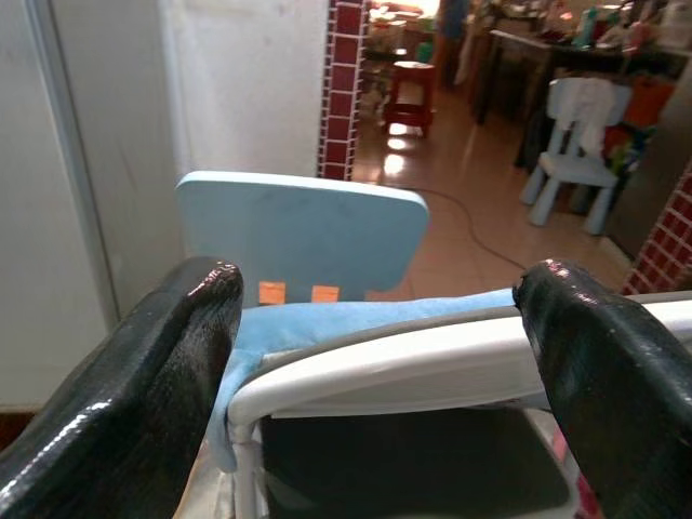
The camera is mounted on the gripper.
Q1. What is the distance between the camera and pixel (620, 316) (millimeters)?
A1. Depth: 73 millimeters.

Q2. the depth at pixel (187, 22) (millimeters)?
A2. Pixel (187, 22) sits about 825 millimeters away.

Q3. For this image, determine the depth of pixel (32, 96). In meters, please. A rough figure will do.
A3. Approximately 0.47 meters.

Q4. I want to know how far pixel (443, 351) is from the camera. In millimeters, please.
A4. Roughly 187 millimeters from the viewpoint.

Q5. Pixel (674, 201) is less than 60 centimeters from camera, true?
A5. no

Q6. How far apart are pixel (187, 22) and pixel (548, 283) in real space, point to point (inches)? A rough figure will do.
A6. Looks like 36 inches.

